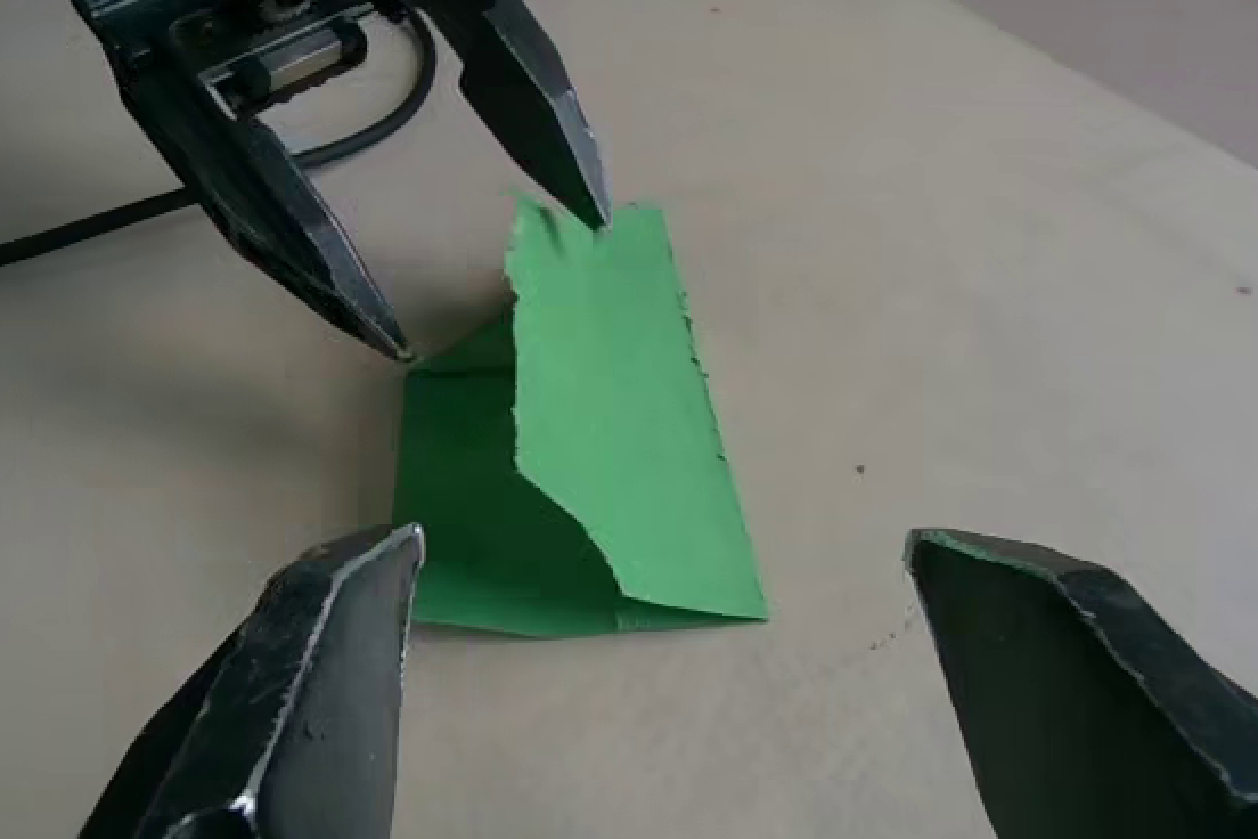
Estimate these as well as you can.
In reality, the paper at (564, 479) is 7.4 cm wide.
In camera coordinates, the paper at (564, 479) has a depth of 16.7 cm.
